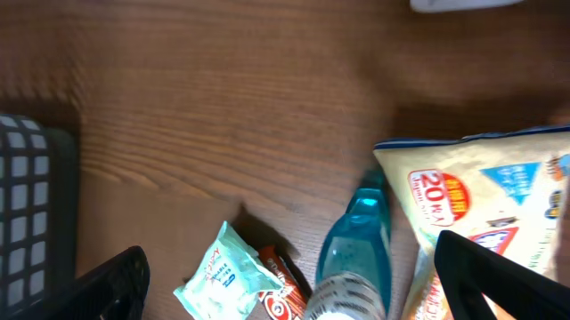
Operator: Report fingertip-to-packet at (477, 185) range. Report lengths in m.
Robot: about 0.153 m
